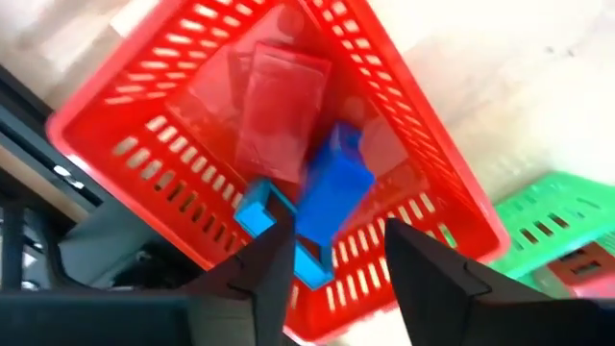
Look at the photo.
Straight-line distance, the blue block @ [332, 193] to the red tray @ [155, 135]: 8.9 centimetres.
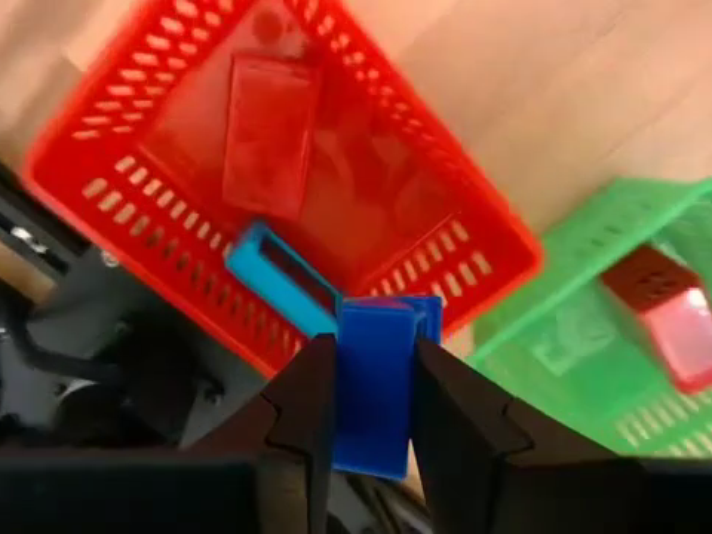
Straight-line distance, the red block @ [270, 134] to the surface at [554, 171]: 12.8 centimetres.
